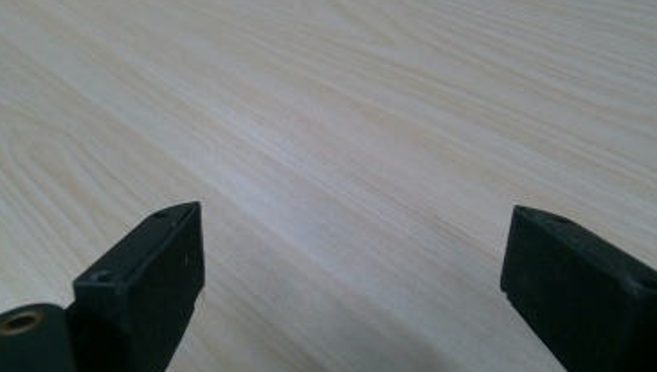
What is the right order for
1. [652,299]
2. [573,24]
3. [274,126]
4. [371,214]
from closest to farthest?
1. [652,299]
2. [371,214]
3. [274,126]
4. [573,24]

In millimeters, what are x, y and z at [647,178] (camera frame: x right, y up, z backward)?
(135, 3, -170)

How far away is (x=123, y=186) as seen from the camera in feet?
0.543

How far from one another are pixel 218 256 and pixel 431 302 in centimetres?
8.0

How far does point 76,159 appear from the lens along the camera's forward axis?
174 millimetres

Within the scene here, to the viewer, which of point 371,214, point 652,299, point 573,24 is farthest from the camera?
point 573,24

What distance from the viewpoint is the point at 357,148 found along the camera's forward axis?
0.179 m

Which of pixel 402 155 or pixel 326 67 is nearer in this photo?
pixel 402 155

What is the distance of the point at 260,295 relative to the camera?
13.8 centimetres

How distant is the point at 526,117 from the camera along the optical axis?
0.192 meters

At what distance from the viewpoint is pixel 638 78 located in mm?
210

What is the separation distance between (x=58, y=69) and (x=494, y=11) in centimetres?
25.7

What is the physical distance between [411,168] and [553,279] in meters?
0.095

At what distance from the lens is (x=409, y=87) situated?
0.204 meters

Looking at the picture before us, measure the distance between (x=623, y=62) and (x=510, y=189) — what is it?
0.120 m

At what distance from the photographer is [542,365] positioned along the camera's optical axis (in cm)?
12.5

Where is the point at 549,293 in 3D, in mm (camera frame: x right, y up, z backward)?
(47, -23, -84)

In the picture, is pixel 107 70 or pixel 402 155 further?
pixel 107 70

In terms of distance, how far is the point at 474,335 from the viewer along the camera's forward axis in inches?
5.14

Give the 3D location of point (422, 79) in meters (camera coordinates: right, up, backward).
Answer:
(0.049, 0.055, -0.207)

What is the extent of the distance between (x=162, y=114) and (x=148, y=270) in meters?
0.142

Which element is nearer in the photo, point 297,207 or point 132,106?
point 297,207

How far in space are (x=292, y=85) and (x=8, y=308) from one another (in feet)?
0.502
